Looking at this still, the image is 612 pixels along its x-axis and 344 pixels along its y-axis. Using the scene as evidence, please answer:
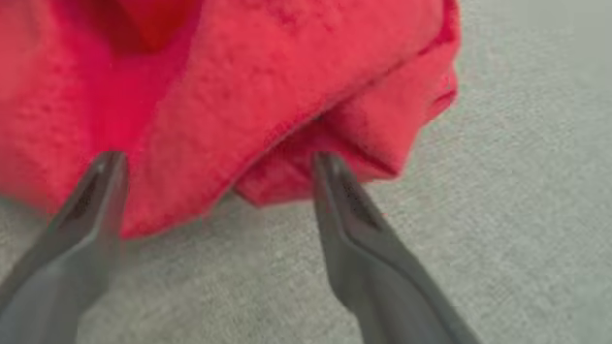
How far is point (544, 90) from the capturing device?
27.5 centimetres

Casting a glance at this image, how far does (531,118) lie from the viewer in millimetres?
249

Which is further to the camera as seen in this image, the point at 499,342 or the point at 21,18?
the point at 499,342

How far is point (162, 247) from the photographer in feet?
0.400

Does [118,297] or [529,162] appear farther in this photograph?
[529,162]

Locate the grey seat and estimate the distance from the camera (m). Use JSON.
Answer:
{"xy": [551, 216], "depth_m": 0.205}

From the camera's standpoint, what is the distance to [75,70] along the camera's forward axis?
9.5cm

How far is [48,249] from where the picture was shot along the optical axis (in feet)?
0.246

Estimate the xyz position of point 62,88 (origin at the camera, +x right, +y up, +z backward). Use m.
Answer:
(-0.052, 0.018, -0.094)

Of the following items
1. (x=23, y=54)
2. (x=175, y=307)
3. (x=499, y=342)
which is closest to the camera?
(x=23, y=54)

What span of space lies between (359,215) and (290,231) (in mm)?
51

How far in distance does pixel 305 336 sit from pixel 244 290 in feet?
0.062

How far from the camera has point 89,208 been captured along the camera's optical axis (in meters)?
0.084

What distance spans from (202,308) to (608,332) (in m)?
0.138

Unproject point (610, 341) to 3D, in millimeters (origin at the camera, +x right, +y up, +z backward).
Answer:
(96, -54, -179)

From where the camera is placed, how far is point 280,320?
0.418 feet

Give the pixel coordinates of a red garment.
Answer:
[163,2]

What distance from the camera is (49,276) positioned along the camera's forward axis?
7.2cm

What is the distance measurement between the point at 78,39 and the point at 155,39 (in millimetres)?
19
